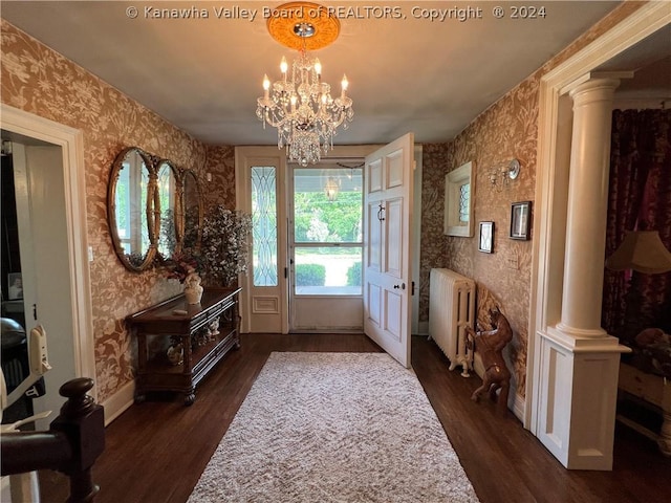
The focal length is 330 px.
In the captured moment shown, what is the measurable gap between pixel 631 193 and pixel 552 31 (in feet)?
4.52

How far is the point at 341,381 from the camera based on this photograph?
3039 millimetres

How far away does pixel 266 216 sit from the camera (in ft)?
14.1

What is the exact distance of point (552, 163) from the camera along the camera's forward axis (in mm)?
2088

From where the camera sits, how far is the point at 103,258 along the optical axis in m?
2.44

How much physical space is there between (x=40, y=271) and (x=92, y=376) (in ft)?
2.63

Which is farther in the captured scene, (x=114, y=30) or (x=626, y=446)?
(x=626, y=446)

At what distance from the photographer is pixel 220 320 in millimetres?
3910

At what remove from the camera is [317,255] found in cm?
443

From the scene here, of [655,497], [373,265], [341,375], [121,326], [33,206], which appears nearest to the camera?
[655,497]

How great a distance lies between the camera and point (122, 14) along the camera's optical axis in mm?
1655

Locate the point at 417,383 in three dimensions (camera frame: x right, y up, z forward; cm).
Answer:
(76, -122, 303)

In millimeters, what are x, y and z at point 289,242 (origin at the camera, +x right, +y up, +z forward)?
(-611, 119, 4367)

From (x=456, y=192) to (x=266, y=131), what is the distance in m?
2.37

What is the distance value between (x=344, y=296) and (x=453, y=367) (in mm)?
1646

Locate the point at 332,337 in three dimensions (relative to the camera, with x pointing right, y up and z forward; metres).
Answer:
(-0.03, -1.14, 4.28)

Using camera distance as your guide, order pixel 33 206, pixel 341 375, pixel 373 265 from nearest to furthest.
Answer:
pixel 33 206 < pixel 341 375 < pixel 373 265

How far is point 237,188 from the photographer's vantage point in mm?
4234

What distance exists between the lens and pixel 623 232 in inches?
94.0

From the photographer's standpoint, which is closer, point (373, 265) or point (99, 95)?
point (99, 95)

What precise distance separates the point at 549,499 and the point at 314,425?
146cm

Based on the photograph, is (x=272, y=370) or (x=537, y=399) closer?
(x=537, y=399)

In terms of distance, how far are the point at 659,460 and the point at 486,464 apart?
111 centimetres
